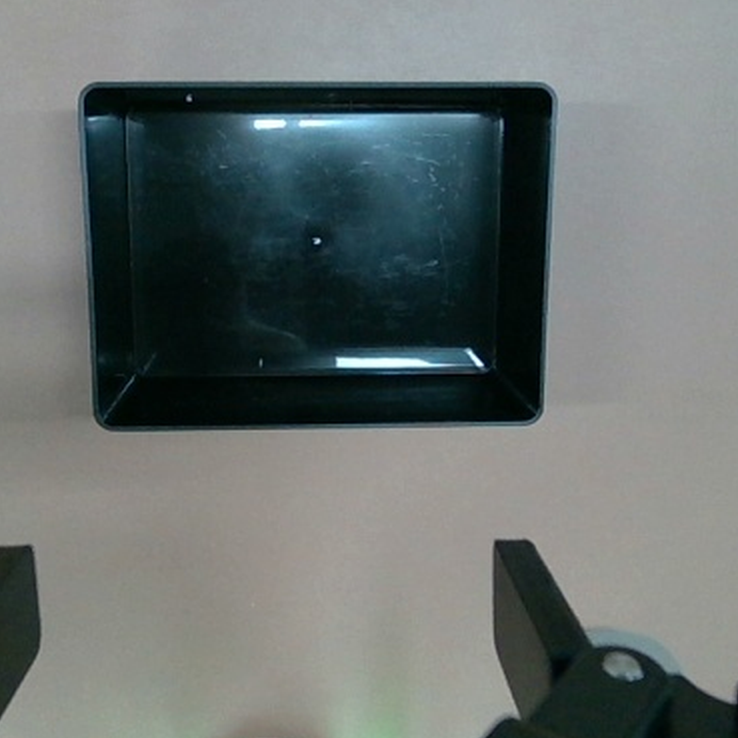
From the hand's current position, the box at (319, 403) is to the right.
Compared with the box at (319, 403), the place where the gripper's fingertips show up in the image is lower.
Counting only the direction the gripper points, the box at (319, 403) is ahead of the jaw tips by 424 millimeters.
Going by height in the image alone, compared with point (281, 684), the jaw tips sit higher.
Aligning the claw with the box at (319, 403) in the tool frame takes 16 millimeters right and 88 millimeters down.
